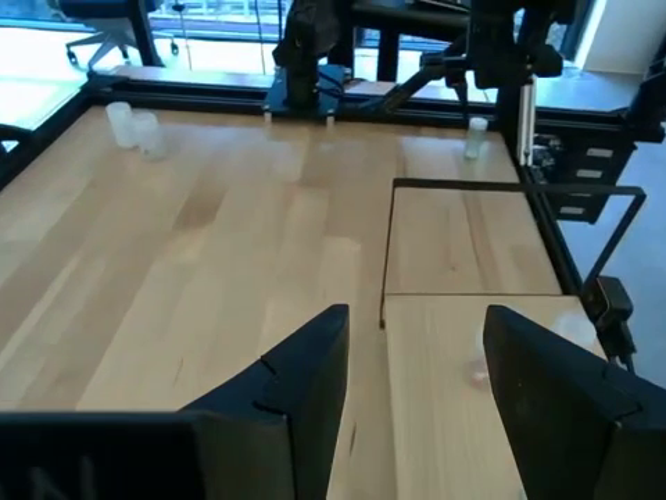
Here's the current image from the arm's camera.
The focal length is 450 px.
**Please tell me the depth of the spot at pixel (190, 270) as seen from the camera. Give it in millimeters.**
Close to 528 mm.

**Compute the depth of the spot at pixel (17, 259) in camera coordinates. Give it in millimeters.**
Maybe 542 mm.

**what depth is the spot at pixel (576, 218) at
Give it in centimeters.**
Approximately 84.9 cm.

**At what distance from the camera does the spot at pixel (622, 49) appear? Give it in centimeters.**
298.1 cm.

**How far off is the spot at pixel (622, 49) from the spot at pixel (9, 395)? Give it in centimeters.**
I'd say 379.4 cm.

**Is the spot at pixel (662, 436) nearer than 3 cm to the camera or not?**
no

